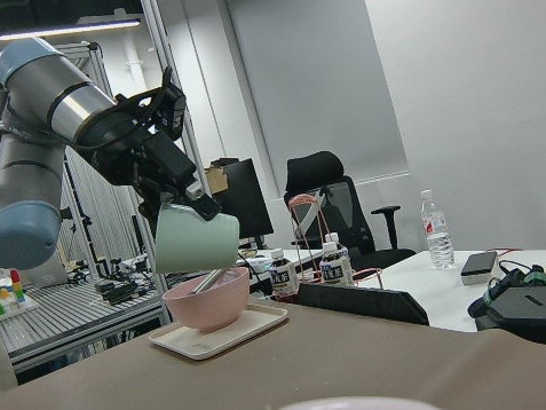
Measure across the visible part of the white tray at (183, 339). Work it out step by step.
Actual span ≈ 25.0 cm
Edges: (168, 349), (287, 313)
Span in pixels = sqrt((287 - 168)^2 + (349 - 313)^2) = 124 px
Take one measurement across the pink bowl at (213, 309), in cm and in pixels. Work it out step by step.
Actual span ≈ 16.8 cm
Edges: (172, 312), (248, 292)
Span in pixels = sqrt((248 - 172)^2 + (312 - 292)^2) = 79 px
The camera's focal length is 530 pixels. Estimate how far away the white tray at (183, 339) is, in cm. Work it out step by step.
Distance = focal length * actual span / span in pixels = 530 * 25.0 / 124 = 106.9 cm
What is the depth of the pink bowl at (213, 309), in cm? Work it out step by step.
Distance = focal length * actual span / span in pixels = 530 * 16.8 / 79 = 112.7 cm
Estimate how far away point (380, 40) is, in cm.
332.3
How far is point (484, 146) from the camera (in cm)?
291.7
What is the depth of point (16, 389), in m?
1.117
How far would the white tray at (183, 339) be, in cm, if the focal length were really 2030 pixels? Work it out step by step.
Distance = focal length * actual span / span in pixels = 2030 * 25.0 / 124 = 409.3 cm
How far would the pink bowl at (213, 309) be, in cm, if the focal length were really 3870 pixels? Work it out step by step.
Distance = focal length * actual span / span in pixels = 3870 * 16.8 / 79 = 823.0 cm
